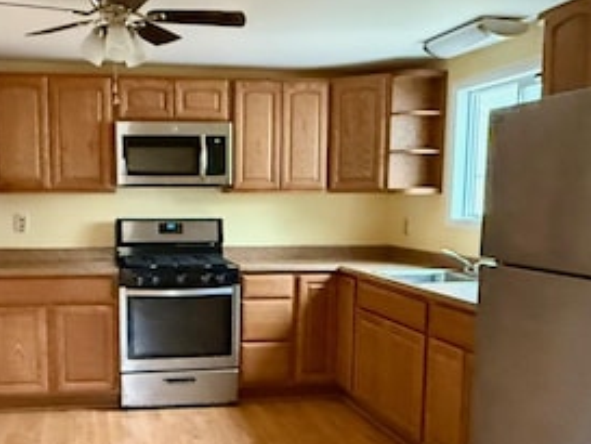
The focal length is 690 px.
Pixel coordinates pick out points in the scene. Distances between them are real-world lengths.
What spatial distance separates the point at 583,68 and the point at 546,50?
0.95 feet

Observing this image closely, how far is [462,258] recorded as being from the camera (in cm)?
421

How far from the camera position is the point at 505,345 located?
2495 millimetres

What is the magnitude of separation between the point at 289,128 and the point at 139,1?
7.47ft

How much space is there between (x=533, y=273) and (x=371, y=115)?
2511 mm

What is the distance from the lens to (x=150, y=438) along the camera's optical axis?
12.1 ft

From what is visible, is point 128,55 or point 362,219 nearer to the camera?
point 128,55

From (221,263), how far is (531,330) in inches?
92.9

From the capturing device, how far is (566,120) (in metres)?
2.27

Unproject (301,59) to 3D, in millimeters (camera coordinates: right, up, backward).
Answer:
(16, 1028, -4624)

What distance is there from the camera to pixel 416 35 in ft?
13.1

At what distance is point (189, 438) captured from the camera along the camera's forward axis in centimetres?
371

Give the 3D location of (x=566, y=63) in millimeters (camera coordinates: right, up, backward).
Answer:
(1080, 629, -3096)

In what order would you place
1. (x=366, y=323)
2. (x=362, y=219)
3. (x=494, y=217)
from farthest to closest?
(x=362, y=219) > (x=366, y=323) > (x=494, y=217)

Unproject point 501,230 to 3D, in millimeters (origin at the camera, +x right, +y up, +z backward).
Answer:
(705, -41, -2569)

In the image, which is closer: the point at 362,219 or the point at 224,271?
the point at 224,271

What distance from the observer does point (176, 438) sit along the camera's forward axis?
370cm

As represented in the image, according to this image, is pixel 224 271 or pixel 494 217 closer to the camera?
pixel 494 217

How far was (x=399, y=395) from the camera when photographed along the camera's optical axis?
374 cm

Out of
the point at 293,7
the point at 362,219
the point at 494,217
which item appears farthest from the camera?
the point at 362,219

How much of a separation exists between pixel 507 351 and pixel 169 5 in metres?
2.11

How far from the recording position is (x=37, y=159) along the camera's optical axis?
13.9 feet

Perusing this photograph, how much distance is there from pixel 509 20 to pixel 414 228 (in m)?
1.75
